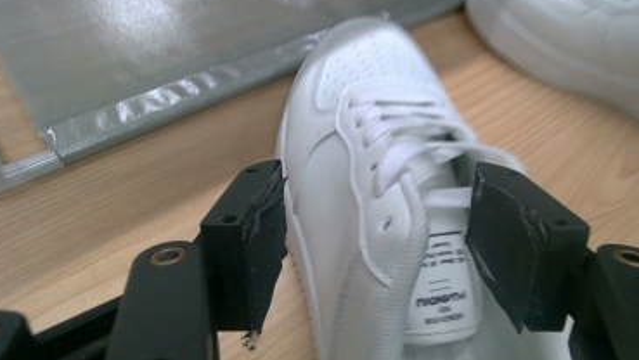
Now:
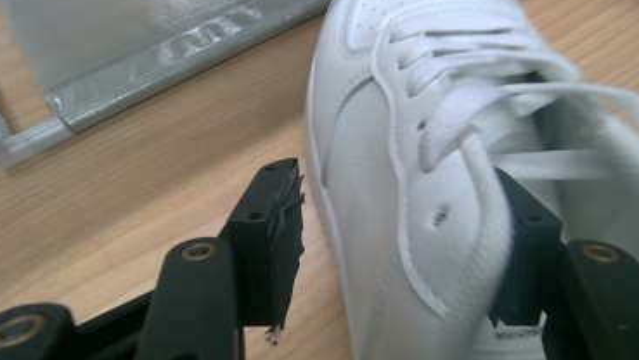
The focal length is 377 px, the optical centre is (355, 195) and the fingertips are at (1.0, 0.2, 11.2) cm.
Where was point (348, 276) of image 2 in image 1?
[315, 281]
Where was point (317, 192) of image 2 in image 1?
[289, 219]
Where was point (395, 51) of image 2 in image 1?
[353, 113]
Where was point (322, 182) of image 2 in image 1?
[294, 210]
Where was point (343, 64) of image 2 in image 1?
[312, 120]
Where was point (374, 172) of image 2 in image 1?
[338, 201]
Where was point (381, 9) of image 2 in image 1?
[341, 81]
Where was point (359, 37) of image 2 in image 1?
[324, 100]
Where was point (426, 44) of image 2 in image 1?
[375, 110]
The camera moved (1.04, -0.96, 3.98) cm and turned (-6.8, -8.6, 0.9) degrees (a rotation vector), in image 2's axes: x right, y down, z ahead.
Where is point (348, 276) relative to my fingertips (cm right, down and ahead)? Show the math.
Match in image 1: (315, 281)
Lens distortion: small
Corrected for the turn = (315, 281) rotated by (6.8, 8.6, -0.9) degrees = (373, 235)
Parallax in y = 235 - 276 = -41 px
Pixels from centre = 235 - 195 = 40 px
Depth = (focal length * move down - pixels from centre * move ahead) / parallax = (377 * (-0.96) - 40 * 3.98) / (-41) = (-361.92 - 159.2) / (-41) = -521.12 / (-41) = 12.7 cm
Right of the camera = (x - centre x) * depth / focal length = (348 - 355) * 12.7 / 377 = -0.2 cm
Down from the camera = (y - centre y) * depth / focal length = (276 - 195) * 12.7 / 377 = 2.7 cm
Offset = (right, down, depth) - fingertips = (-0.2, 2.7, 12.7) - (1.0, 0.2, 11.2) = (-1.2, 2.5, 1.5) cm
Would closing now pinch that exact spot? no
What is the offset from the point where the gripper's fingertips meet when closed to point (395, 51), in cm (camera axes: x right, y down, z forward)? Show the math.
Match in image 1: (353, 113)
Lens distortion: small
Corrected for the turn = (353, 113) rotated by (6.8, 8.6, -0.9) degrees = (409, 63)
Parallax in x = 409 - 395 = 14 px
Pixels from centre = 409 - 355 = 54 px
Depth = (focal length * move right - pixels from centre * move ahead) / parallax = (377 * 1.04 - 54 * 3.98) / 14 = (392.08 - 214.92) / 14 = 177.16 / 14 = 12.7 cm
Right of the camera = (x - centre x) * depth / focal length = (395 - 355) * 12.7 / 377 = 1.3 cm
Down from the camera = (y - centre y) * depth / focal length = (51 - 195) * 12.7 / 377 = -4.9 cm
Offset = (right, down, depth) - fingertips = (1.3, -4.9, 12.7) - (1.0, 0.2, 11.2) = (0.3, -5.1, 1.5) cm
Would closing now pinch that exact spot? no
